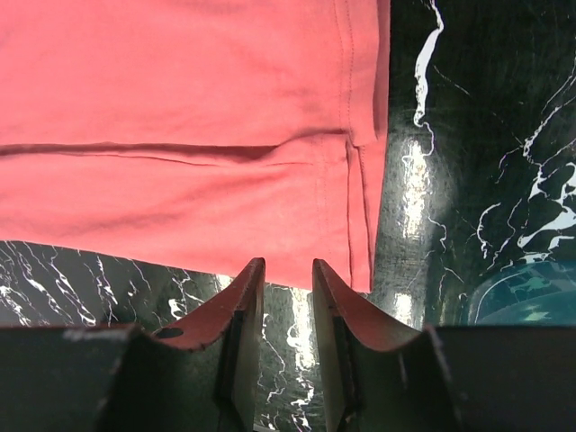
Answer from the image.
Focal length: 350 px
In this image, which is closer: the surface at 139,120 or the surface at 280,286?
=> surface at 139,120
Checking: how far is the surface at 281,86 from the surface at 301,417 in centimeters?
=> 36.1
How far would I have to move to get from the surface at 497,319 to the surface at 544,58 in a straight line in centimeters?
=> 16.5
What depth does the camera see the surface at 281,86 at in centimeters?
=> 20.8
